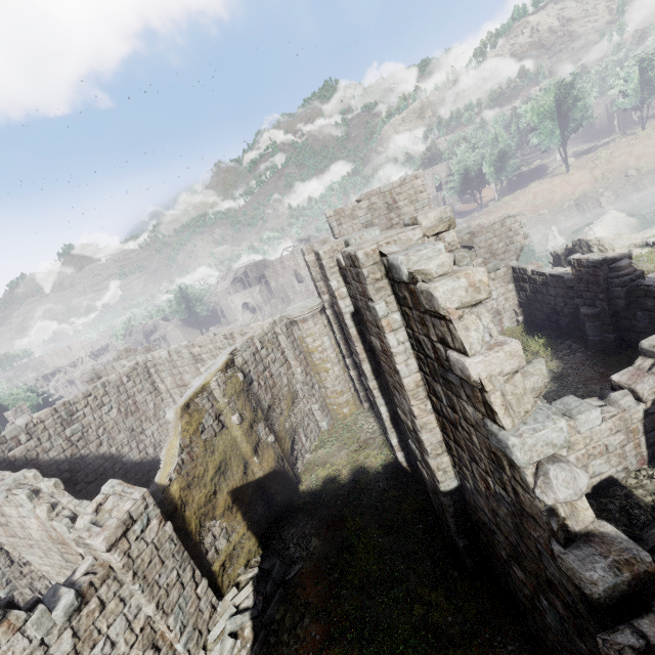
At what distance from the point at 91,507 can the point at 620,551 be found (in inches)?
403

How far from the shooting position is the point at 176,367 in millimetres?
19203

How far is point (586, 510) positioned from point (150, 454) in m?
20.3

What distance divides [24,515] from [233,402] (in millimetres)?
6419

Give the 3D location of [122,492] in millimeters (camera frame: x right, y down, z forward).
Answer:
(-5101, 4108, 8141)

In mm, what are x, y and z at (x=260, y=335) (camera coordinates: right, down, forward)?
(-2907, 333, 14203)

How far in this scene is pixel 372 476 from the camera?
40.3ft

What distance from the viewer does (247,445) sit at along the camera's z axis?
38.3 ft

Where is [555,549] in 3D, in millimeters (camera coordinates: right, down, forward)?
(2846, 2770, 4094)

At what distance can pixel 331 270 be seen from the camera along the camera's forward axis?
10.2 metres

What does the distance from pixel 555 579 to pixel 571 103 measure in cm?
5780

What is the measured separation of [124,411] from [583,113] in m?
64.0

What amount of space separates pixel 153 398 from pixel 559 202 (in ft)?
178

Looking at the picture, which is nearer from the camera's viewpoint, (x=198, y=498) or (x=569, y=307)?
(x=198, y=498)

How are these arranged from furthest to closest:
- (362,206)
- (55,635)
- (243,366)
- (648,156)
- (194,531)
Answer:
(648,156), (362,206), (243,366), (194,531), (55,635)

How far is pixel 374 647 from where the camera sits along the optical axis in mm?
7477

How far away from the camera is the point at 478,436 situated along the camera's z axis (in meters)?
5.08

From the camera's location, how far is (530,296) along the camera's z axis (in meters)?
16.4

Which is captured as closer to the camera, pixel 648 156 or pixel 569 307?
pixel 569 307

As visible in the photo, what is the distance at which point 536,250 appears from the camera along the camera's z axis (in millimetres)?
37688

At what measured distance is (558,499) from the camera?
387 cm

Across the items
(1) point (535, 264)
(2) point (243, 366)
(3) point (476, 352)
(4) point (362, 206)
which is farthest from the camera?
(4) point (362, 206)

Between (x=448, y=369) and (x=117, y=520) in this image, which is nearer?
(x=448, y=369)
